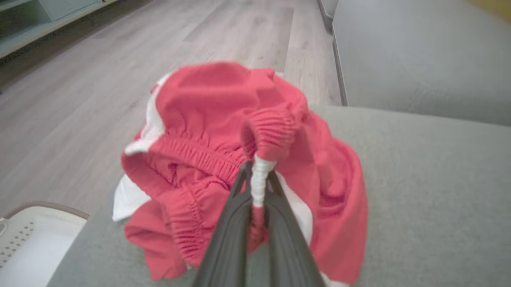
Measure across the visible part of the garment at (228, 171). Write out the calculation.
Actual span ≈ 18.9 cm
Edges: (123, 168), (362, 177)
Span in the image = √((362 − 123)² + (177 − 168)²) = 239 px
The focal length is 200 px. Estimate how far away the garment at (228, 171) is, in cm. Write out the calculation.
Depth = focal length × actual span / span in the image = 200 × 18.9 / 239 = 15.8 cm
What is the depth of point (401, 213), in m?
0.177
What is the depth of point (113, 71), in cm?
108.1
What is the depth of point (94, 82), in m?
1.019
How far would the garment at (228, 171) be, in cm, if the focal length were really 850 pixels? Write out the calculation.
Depth = focal length × actual span / span in the image = 850 × 18.9 / 239 = 67.2 cm
